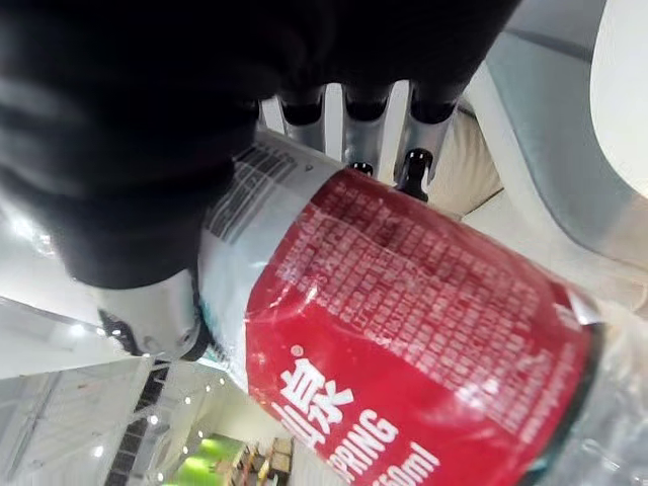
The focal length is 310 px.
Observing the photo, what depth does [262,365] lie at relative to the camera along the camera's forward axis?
0.074 meters

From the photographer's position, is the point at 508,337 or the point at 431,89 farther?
the point at 431,89

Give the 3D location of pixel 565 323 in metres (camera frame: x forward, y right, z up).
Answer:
(0.064, 0.053, -0.014)

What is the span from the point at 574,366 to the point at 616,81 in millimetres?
362

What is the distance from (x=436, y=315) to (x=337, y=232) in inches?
1.12

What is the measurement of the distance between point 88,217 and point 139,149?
1.5 cm

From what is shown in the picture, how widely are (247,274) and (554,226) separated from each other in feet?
1.757

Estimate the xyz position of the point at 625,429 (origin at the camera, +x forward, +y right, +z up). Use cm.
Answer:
(5.7, 5.9, -3.4)

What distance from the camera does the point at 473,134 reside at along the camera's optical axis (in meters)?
0.625

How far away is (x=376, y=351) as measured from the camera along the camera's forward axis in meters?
0.066

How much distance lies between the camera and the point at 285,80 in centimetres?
6.0

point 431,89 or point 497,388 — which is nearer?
point 497,388

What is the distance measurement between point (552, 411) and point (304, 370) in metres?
0.050

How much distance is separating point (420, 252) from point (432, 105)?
61 millimetres

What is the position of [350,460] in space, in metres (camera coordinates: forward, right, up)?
(0.070, 0.008, -0.047)

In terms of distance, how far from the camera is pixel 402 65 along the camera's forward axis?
0.071m

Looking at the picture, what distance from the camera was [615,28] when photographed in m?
0.292

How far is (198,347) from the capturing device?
3.41 inches

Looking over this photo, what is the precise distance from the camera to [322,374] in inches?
2.70

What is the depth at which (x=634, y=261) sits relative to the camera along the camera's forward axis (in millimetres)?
433
